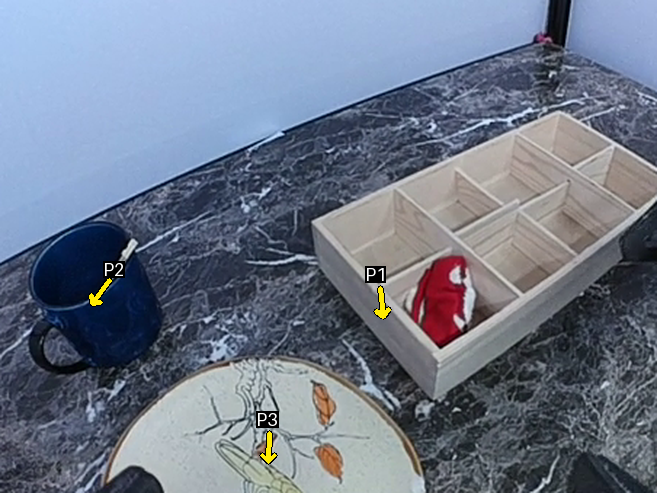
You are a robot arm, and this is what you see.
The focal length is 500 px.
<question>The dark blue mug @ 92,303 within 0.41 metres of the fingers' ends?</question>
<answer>Yes</answer>
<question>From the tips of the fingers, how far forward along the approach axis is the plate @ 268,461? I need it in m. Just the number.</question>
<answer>0.148</answer>
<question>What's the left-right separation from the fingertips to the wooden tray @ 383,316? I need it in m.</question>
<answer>0.017 to the right</answer>
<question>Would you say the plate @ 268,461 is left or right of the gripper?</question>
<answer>left</answer>
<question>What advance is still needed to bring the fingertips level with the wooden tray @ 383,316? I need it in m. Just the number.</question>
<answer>0.232</answer>
